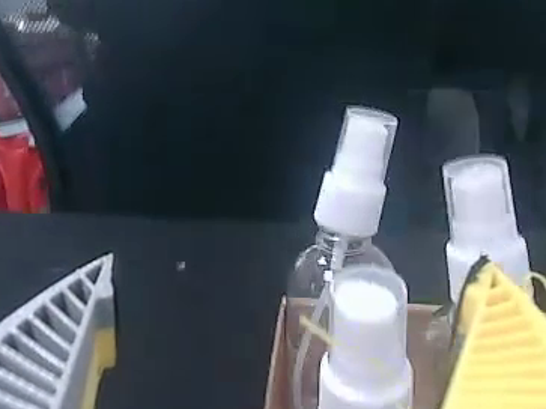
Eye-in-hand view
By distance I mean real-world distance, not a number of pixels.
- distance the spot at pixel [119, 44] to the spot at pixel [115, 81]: 44 millimeters
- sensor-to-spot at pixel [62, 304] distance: 113 millimeters
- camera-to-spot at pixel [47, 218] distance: 507 millimeters
